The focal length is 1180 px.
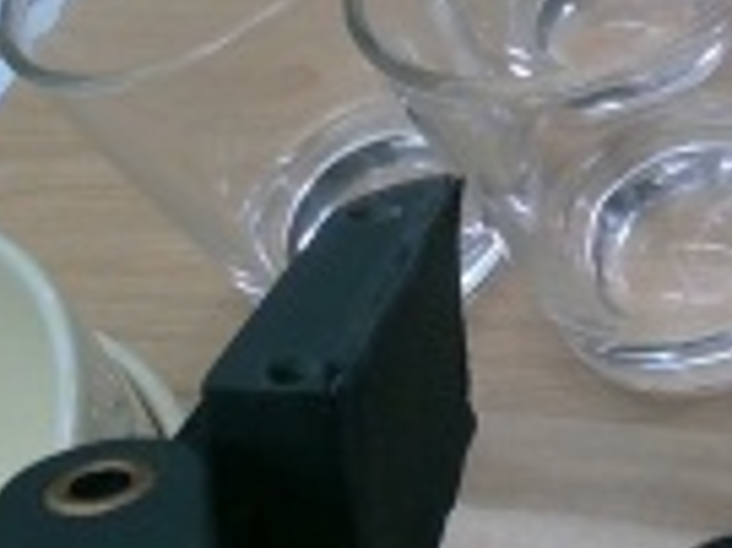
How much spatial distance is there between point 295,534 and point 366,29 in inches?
4.37

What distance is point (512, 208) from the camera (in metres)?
0.18

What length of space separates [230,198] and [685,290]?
0.265 feet

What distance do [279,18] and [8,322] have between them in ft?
0.19

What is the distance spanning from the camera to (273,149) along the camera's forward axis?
208mm

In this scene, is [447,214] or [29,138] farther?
[29,138]

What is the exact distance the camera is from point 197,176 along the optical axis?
0.696ft

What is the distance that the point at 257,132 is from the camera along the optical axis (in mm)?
205

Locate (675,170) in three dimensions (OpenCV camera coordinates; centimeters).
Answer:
(4.4, -1.5, 16.5)

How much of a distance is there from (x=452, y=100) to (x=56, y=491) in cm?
10.0

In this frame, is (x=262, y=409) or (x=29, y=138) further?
(x=29, y=138)

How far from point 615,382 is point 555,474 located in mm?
21

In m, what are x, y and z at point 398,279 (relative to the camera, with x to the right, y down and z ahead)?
(0.003, 0.000, 0.087)

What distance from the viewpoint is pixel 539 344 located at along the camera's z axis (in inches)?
9.20

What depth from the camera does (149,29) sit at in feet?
0.82

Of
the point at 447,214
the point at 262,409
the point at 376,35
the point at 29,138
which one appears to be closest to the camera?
the point at 262,409

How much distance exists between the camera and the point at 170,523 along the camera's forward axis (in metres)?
0.07

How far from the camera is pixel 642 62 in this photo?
148 mm

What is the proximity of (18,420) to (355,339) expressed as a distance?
0.416 feet

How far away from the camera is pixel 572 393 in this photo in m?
0.22

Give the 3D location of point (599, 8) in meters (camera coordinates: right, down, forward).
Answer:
(0.045, -0.052, 0.224)

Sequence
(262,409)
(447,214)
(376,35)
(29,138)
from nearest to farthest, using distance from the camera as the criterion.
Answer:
(262,409)
(447,214)
(376,35)
(29,138)
